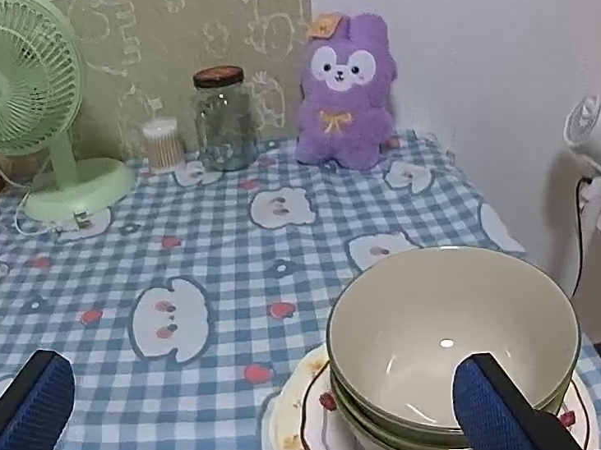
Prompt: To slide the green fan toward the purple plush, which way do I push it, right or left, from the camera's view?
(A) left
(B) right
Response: B

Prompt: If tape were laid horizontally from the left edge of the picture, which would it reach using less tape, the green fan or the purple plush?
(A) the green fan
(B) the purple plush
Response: A

